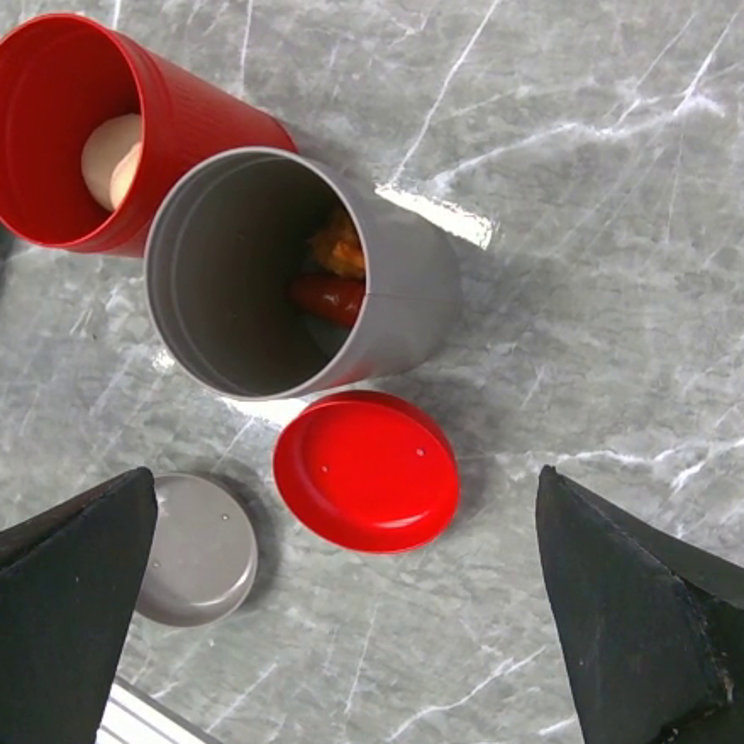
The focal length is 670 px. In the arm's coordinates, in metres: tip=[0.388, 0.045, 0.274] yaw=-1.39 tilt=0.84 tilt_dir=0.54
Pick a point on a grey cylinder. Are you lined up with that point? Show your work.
Grey cylinder: at (234, 227)
Spot straight below the gripper: (523, 389)
Gap right in the image ≈ -0.129 m
Gap up in the image ≈ 0.086 m
Image right, in the arm's axes = (cos(yaw), sin(yaw)) = (cos(-1.39), sin(-1.39)) = (0.180, -0.984)
Image up, in the arm's axes = (-sin(yaw), cos(yaw)) = (0.984, 0.180)
Move = gap right · image right + gap up · image up = -0.129 · (0.180, -0.984) + 0.086 · (0.984, 0.180) = (0.061, 0.142) m
Goal = tip + move = (0.388, 0.045) + (0.061, 0.142) = (0.449, 0.187) m
Length of the move = √(0.061² + 0.142²) = 0.155 m
Lined up (within 0.02 m)? 0.155 ≥ 0.02, so no
